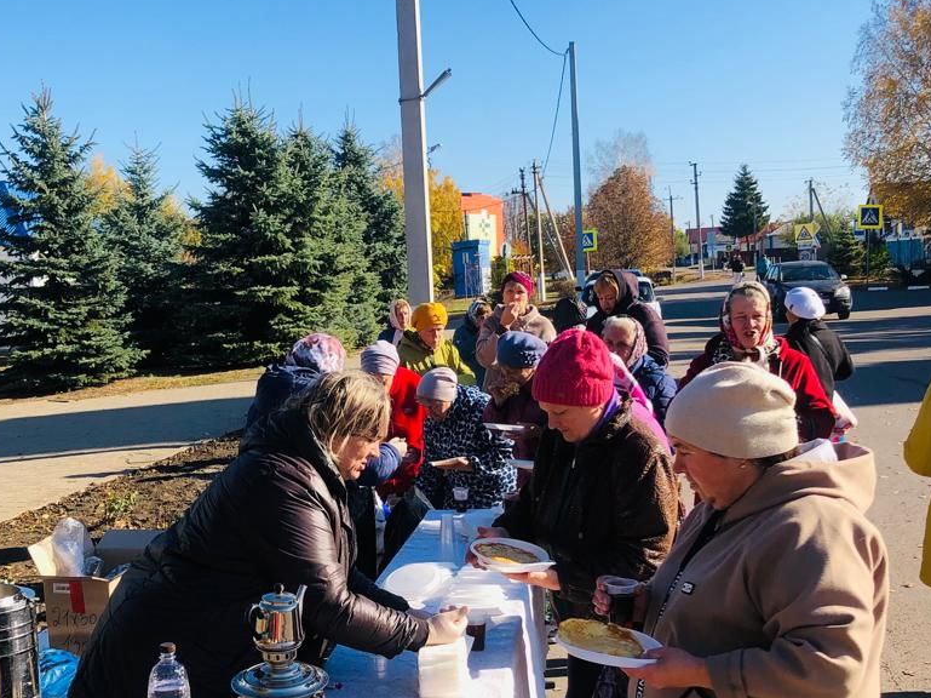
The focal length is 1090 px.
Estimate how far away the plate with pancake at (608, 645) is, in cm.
256.6
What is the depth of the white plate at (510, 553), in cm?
402.9
